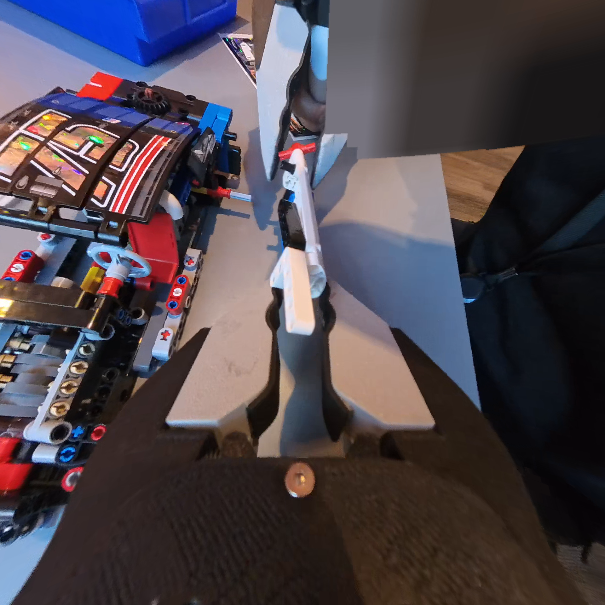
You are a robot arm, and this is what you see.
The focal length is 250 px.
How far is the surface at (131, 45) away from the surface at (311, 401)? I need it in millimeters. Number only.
359

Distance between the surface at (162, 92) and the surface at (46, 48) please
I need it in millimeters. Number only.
184

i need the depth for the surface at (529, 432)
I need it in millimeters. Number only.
218

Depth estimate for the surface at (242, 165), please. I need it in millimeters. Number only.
229

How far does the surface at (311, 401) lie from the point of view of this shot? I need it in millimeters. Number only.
155

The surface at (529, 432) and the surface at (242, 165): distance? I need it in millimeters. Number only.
343

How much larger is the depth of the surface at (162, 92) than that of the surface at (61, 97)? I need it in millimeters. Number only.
40

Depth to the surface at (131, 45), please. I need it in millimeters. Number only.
242

